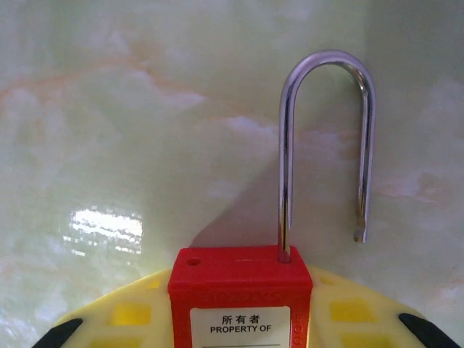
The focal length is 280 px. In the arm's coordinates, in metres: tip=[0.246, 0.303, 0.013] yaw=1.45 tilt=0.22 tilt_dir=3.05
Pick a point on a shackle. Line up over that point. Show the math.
Shackle: at (330, 57)
Spot straight below the gripper: (239, 285)
Error right in the picture ≈ 0.028 m
Error up in the picture ≈ 0.070 m
Picture right, in the arm's axes = (cos(yaw), sin(yaw)) = (cos(1.45), sin(1.45)) = (0.121, 0.993)
Picture up, in the arm's axes = (-sin(yaw), cos(yaw)) = (-0.993, 0.121)
Move = error right × picture right + error up × picture up = 0.028 × (0.121, 0.993) + 0.070 × (-0.993, 0.121) = (-0.066, 0.036) m
New position = tip + move = (0.246, 0.303) + (-0.066, 0.036) = (0.180, 0.339) m
Length of the move = √((-0.066)² + 0.036²) = 0.075 m
Lined up already (within 0.02 m)? 0.075 ≥ 0.02, so no
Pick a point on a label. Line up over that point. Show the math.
Label: at (210, 328)
Spot straight below the gripper: (239, 285)
Error right in the picture ≈ -0.006 m
Error up in the picture ≈ 0.008 m (measured parallel to the ground, though from here the point appears below the landing spot)
Picture right, in the arm's axes = (cos(yaw), sin(yaw)) = (cos(1.45), sin(1.45)) = (0.121, 0.993)
Picture up, in the arm's axes = (-sin(yaw), cos(yaw)) = (-0.993, 0.121)
Move = error right × picture right + error up × picture up = -0.006 × (0.121, 0.993) + 0.008 × (-0.993, 0.121) = (-0.009, -0.005) m
New position = tip + move = (0.246, 0.303) + (-0.009, -0.005) = (0.237, 0.298) m
Length of the move = √((-0.009)² + (-0.005)²) = 0.010 m
Lined up already (within 0.02 m)? 0.010 < 0.02, so yes
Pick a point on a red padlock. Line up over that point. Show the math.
Red padlock: at (237, 297)
Spot straight below the gripper: (239, 285)
Error right in the picture ≈ 0.000 m
Error up in the picture ≈ 0.010 m (measured parallel to the ground, though from here the point appears below the landing spot)
Picture right, in the arm's axes = (cos(yaw), sin(yaw)) = (cos(1.45), sin(1.45)) = (0.121, 0.993)
Picture up, in the arm's axes = (-sin(yaw), cos(yaw)) = (-0.993, 0.121)
Move = error right × picture right + error up × picture up = 0.000 × (0.121, 0.993) + 0.010 × (-0.993, 0.121) = (-0.010, 0.001) m
New position = tip + move = (0.246, 0.303) + (-0.010, 0.001) = (0.236, 0.304) m
Length of the move = √((-0.010)² + 0.001²) = 0.010 m
Lined up already (within 0.02 m)? 0.010 < 0.02, so yes
